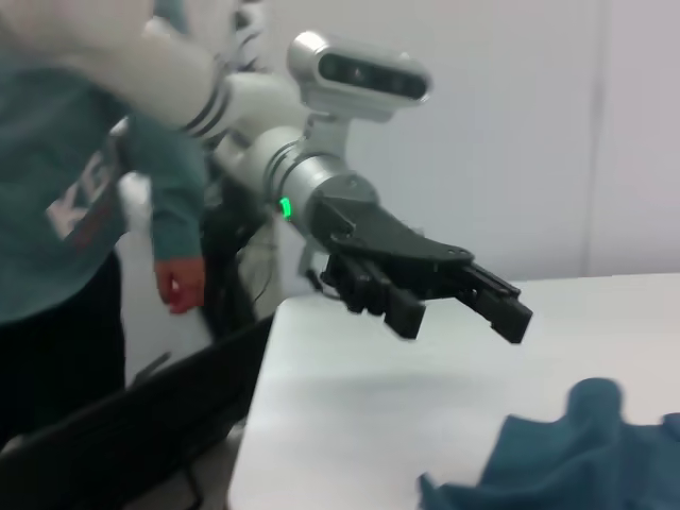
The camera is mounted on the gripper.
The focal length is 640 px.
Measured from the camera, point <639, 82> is 76.4 cm away.
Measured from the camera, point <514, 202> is 81.4 cm away.
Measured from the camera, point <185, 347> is 174.5 cm away.
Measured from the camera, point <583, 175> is 80.1 cm away.
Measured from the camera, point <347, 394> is 52.4 cm away.
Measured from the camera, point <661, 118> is 77.4 cm away.
